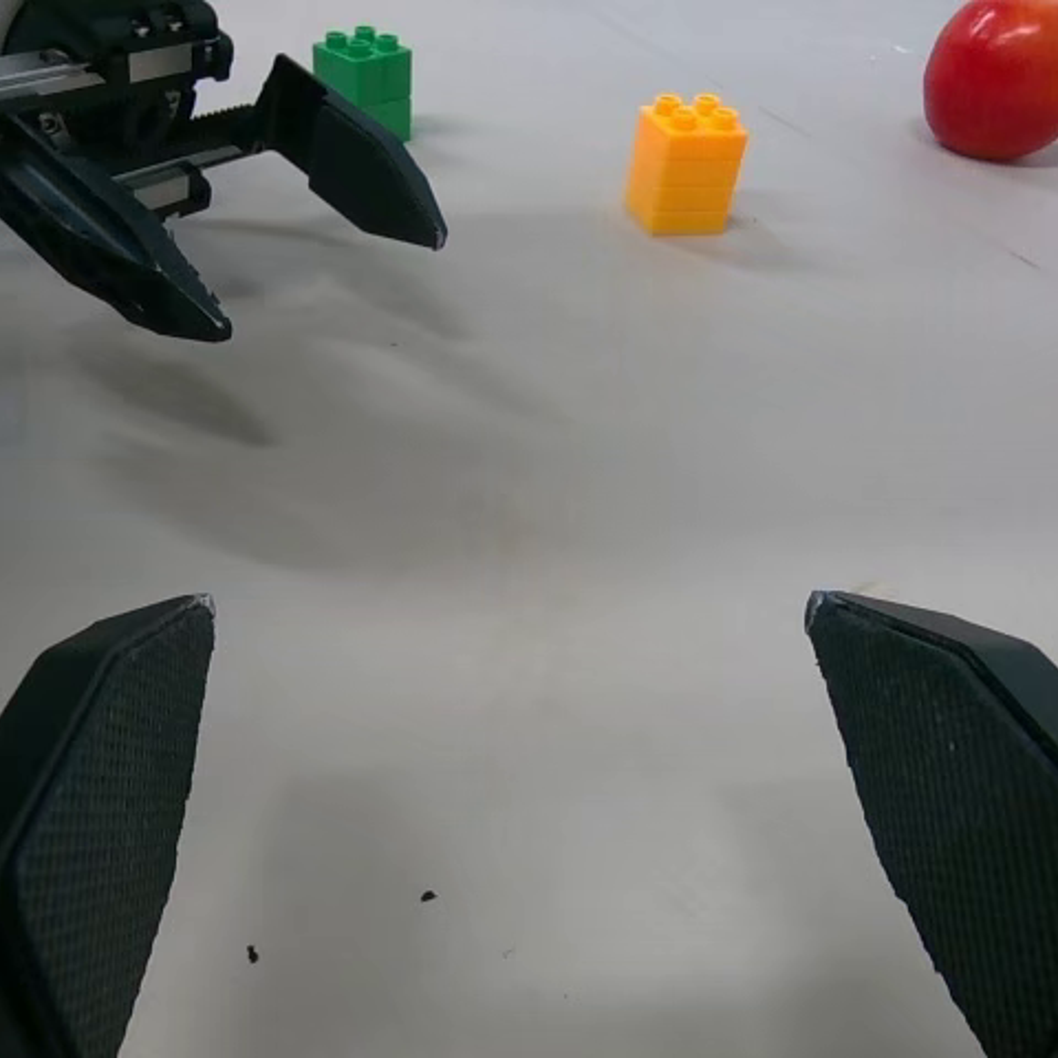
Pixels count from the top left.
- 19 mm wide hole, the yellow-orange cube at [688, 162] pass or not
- no
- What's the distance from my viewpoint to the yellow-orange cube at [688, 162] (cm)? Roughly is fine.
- approximately 31 cm
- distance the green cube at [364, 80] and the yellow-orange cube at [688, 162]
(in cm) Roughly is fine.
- approximately 14 cm
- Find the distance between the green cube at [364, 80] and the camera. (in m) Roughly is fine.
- approximately 0.36 m
